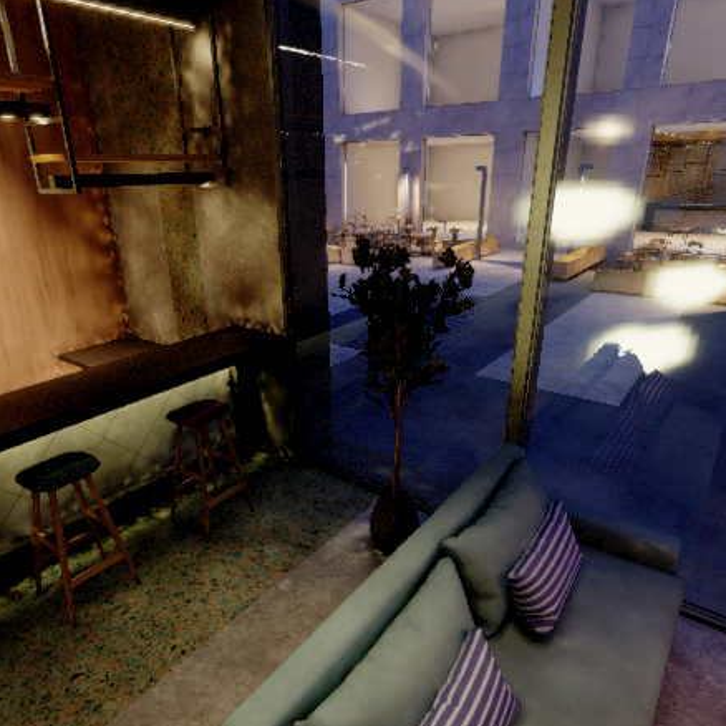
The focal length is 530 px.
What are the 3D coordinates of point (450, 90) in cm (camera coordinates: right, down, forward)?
(440, -1390, 2831)

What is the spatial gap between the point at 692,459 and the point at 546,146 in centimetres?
431

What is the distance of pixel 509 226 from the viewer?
20.3 m

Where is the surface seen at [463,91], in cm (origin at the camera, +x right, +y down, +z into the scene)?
(502, -1363, 2796)

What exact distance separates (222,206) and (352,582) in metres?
3.14

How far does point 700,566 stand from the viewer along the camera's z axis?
3.56 m

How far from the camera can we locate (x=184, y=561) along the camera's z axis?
11.7ft

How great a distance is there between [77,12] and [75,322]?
2.81m

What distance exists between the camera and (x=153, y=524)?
3936 mm

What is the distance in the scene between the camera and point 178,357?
395 cm

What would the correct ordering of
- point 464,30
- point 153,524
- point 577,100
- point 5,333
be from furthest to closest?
point 464,30, point 577,100, point 5,333, point 153,524

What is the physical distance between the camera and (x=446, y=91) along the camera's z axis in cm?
2844

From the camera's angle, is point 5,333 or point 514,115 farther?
point 514,115

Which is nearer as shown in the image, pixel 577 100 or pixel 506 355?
pixel 506 355

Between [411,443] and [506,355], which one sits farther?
[506,355]

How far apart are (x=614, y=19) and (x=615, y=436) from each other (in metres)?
24.3

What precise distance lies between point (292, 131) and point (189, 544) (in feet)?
10.3

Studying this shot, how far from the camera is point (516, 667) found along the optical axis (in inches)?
89.6

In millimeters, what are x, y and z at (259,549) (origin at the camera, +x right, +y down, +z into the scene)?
(-741, 1335, 3677)

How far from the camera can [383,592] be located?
2.15 m

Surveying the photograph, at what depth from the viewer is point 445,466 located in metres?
5.53

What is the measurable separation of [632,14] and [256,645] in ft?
92.8

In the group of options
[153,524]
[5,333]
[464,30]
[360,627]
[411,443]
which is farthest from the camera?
[464,30]
